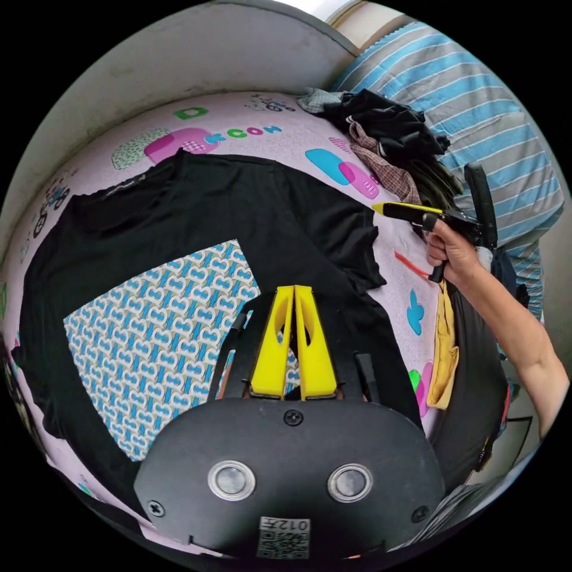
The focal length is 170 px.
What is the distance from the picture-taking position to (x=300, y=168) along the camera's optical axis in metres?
0.357

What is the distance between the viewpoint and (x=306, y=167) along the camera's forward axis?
1.201 feet

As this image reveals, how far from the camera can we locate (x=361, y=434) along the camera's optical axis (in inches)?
1.56

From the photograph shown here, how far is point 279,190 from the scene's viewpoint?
28.7 centimetres

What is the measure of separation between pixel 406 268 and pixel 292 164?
416 mm

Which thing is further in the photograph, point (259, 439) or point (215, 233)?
point (215, 233)

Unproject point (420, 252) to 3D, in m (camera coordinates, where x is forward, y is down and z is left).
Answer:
(0.467, -0.134, -0.452)

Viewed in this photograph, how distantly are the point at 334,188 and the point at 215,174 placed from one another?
0.275m

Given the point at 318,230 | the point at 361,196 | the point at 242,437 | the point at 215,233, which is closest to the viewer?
the point at 242,437

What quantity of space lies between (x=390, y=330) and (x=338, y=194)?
0.338 m

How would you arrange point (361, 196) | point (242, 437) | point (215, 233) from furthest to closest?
point (361, 196) > point (215, 233) > point (242, 437)

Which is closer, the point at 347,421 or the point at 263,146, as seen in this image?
the point at 347,421

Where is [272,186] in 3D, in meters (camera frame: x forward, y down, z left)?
(0.286, -0.202, 0.033)

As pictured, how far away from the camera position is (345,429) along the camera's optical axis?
4.2 centimetres

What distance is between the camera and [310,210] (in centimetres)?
31.4

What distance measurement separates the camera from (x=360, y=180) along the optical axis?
446 mm

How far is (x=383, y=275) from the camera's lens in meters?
0.359

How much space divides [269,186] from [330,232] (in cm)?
15.1

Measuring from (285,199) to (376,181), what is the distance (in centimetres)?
45.4

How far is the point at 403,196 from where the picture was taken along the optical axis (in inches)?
18.28

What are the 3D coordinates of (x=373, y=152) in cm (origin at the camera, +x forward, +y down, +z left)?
(43.9, -50.8, -30.7)

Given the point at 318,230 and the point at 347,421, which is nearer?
the point at 347,421

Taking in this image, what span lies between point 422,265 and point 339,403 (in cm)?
60.3
